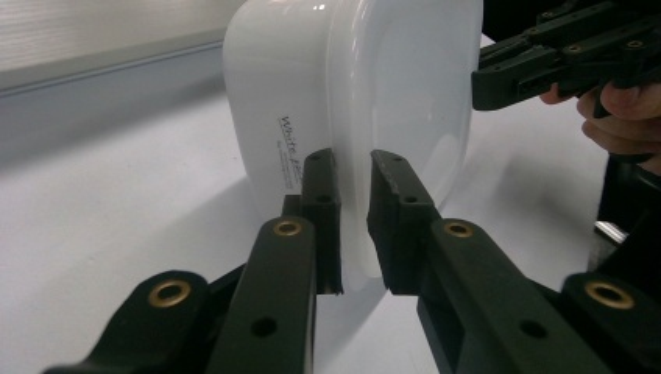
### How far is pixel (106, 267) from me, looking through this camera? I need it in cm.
I'd say 13.7 cm.

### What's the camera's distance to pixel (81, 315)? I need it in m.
About 0.125 m from the camera.

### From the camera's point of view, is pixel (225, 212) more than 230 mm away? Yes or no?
no

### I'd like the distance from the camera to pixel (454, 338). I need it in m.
Approximately 0.067 m.

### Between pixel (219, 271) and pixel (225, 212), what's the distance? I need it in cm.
Estimated: 3.2 cm.

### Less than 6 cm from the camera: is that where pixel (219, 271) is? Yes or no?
no

